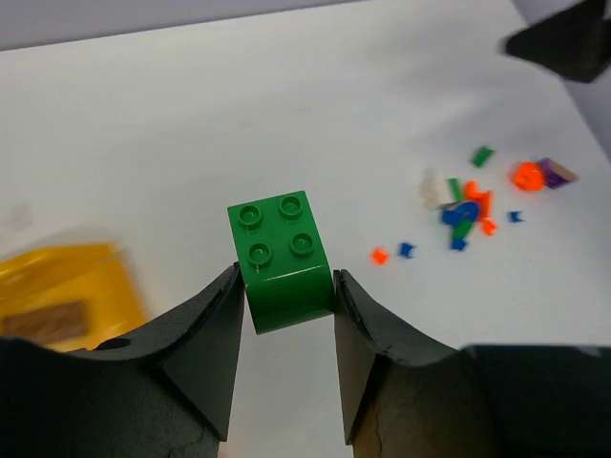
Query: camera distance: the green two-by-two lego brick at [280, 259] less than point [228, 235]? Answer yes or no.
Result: yes
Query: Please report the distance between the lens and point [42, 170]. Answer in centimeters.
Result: Maybe 35.4 centimeters.
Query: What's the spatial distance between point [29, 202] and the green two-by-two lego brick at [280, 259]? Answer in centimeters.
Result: Looks like 32.5 centimeters.
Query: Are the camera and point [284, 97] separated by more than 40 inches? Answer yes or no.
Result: no
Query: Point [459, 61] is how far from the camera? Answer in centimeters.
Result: About 59.8 centimeters.
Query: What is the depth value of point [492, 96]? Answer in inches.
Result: Depth: 23.7 inches.
